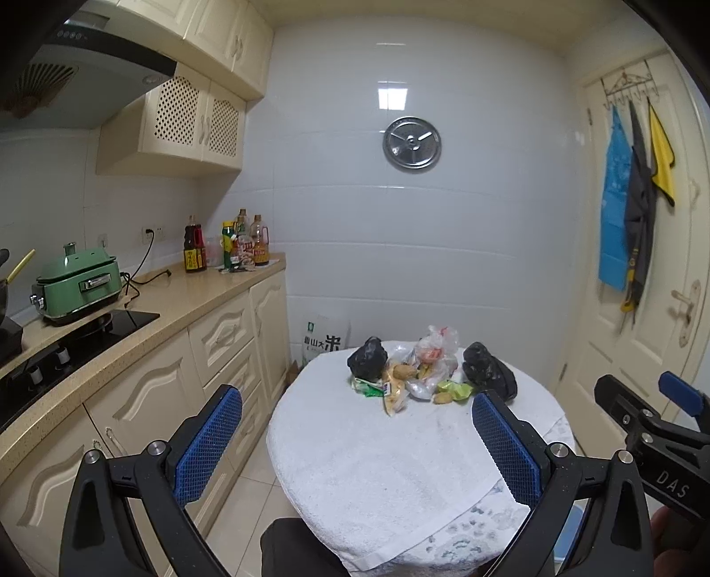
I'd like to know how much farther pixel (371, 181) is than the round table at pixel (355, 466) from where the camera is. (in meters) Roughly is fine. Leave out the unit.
1.0

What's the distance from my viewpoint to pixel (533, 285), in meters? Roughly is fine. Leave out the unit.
1.3

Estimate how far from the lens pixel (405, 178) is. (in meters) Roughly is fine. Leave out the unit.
1.3

